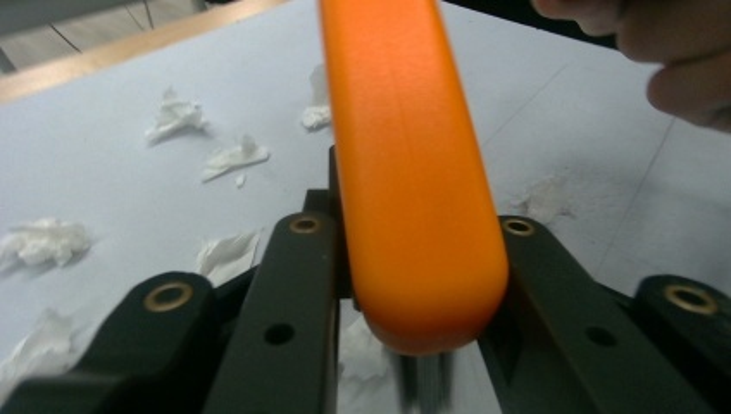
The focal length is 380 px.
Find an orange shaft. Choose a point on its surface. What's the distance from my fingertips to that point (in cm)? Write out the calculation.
Where the fingertips would meet: at (382, 190), depth: about 10.8 cm
Orange shaft: at (423, 228), depth: about 7.0 cm
Forward = object depth - fingertip depth = 7.0 - 10.8 = -3.8 cm
Right of the fingertips: about 0.6 cm
Down from the fingertips: about 0.9 cm
Total distance = sqrt(forward^2 + right^2 + down^2) = sqrt((-3.8)^2 + 0.6^2 + 0.9^2) = 4.0 cm
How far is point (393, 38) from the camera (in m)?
0.089
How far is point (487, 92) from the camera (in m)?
0.298
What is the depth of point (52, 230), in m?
0.188
